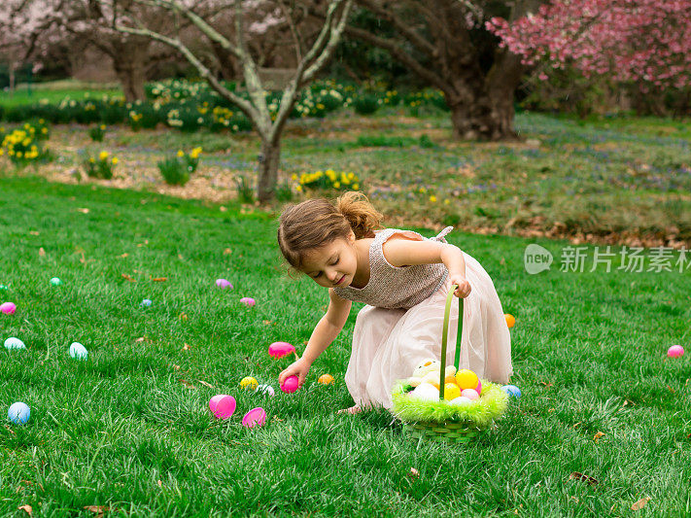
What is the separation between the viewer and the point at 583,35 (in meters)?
10.8

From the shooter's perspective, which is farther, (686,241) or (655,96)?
(655,96)

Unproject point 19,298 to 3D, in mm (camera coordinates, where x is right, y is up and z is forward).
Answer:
(-1948, -238, 4171)

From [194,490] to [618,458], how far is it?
1539 mm

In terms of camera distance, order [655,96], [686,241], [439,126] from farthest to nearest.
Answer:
1. [655,96]
2. [439,126]
3. [686,241]

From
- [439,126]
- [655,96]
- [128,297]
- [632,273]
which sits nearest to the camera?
[128,297]

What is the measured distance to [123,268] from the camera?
17.2 feet

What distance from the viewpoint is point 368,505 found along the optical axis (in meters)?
2.15

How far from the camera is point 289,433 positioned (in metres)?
2.54

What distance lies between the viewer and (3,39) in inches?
764

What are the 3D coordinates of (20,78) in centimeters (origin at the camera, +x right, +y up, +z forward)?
(-1582, 881, 3397)

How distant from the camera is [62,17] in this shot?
56.2 feet

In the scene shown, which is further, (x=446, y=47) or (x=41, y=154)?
(x=446, y=47)

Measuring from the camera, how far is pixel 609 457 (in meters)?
2.57

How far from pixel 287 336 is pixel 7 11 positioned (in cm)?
1944

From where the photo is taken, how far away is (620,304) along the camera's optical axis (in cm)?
542

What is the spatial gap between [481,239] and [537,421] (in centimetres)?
526

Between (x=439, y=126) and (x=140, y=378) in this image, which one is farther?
(x=439, y=126)

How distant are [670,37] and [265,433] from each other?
8.88 metres

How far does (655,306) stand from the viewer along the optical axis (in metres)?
5.39

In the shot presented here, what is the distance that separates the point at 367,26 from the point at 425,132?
295 inches

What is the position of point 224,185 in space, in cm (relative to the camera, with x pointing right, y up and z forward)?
(-188, 116, 1087)

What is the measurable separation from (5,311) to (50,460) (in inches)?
72.8
